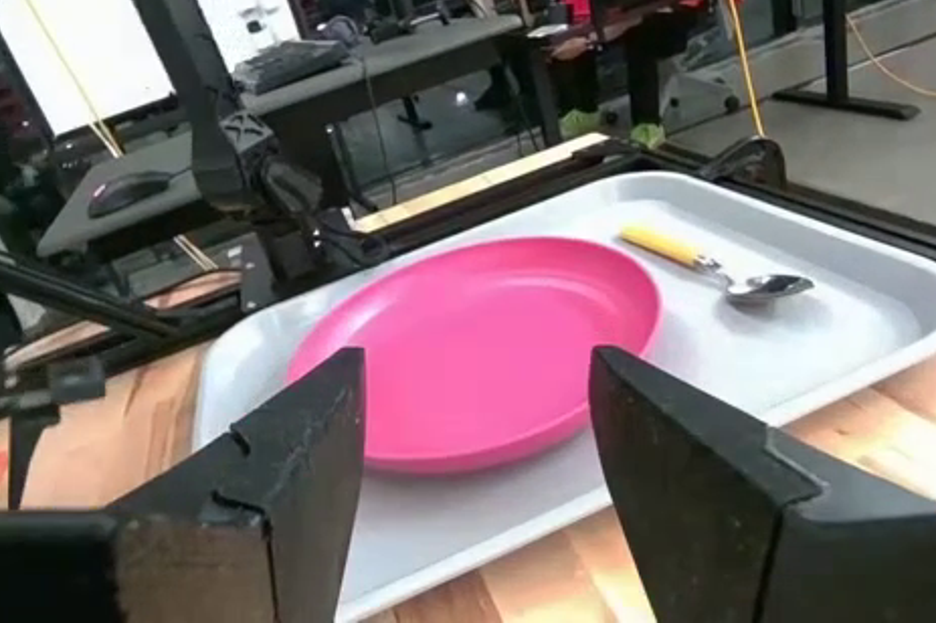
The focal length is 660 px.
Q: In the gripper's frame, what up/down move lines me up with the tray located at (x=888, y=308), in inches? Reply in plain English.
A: The up/down move of the end effector in its own frame that lines it up with the tray located at (x=888, y=308) is 4.1 inches down.
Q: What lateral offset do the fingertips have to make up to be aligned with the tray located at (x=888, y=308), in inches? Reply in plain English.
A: I need to move sideways to line up with the tray located at (x=888, y=308), and the move is 10.3 inches right.
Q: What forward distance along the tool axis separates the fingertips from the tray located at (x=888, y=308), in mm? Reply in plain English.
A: In the gripper's forward direction, the gap from the tips to the tray located at (x=888, y=308) measures 252 millimeters.
